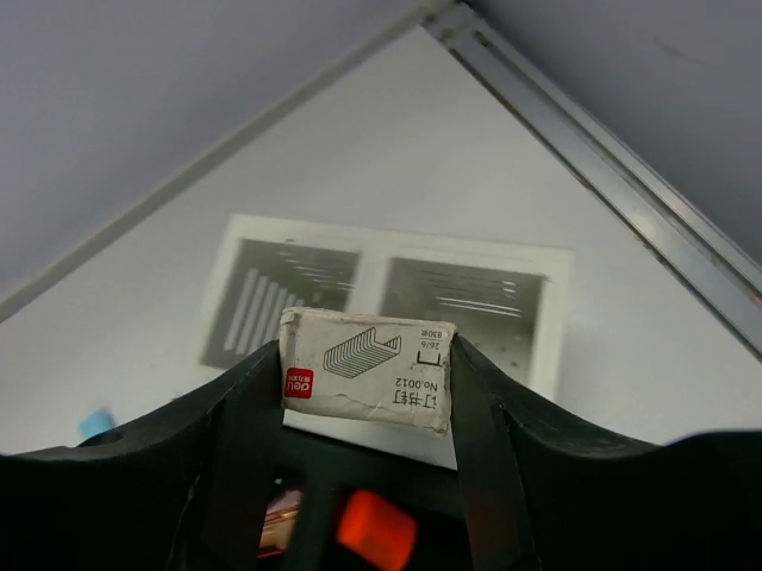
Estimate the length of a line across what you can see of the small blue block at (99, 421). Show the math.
Physical span ≈ 2.7 cm
Opposite edges: (80, 431), (111, 416)
Span in the image = √((111 − 80)² + (431 − 416)²) = 34 px
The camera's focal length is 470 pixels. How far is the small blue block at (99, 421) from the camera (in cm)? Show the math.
Distance from the camera = focal length × physical span ÷ span in the image = 470 × 2.7 ÷ 34 = 37.3 cm
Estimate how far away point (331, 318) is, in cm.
14.7
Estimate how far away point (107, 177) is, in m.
0.456
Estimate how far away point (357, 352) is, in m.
0.143
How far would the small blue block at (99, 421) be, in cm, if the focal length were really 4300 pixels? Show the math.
Distance from the camera = focal length × physical span ÷ span in the image = 4300 × 2.7 ÷ 34 = 341.5 cm
